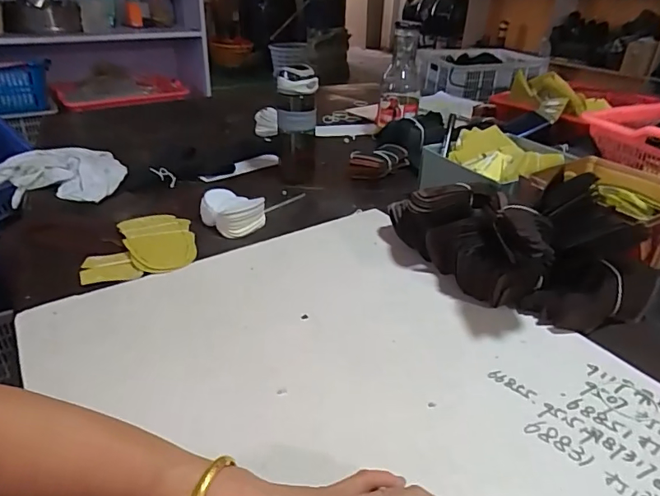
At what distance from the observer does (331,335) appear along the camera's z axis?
1.879ft

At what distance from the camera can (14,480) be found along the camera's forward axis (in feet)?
0.922

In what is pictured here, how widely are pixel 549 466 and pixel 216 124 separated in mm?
1240

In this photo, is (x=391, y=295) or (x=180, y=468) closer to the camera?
(x=180, y=468)

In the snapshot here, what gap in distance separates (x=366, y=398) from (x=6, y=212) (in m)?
1.444

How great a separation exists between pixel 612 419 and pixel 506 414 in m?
0.106

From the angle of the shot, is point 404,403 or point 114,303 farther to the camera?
point 114,303

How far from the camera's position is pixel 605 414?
47.9 cm

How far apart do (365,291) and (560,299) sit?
0.818ft

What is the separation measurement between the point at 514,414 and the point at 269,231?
483mm

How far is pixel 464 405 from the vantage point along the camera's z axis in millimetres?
483

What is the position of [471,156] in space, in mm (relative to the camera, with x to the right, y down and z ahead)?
(269, -172, 889)

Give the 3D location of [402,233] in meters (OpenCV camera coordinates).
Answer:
(0.114, -0.023, 0.744)

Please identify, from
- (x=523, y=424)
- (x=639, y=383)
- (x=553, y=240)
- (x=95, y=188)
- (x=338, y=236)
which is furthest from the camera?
(x=95, y=188)

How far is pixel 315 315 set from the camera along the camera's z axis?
60.7cm

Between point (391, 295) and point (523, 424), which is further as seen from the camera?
point (391, 295)

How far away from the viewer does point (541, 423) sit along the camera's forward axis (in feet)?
1.528

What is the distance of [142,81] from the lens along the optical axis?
91.25 inches

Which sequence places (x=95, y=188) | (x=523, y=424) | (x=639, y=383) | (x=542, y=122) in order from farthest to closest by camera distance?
(x=542, y=122) > (x=95, y=188) > (x=639, y=383) > (x=523, y=424)

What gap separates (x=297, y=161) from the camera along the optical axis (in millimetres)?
1025

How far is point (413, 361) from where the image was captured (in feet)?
1.759

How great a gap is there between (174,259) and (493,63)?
2.300 metres

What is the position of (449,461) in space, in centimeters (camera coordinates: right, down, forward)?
(10.9, 19.5, 42.9)
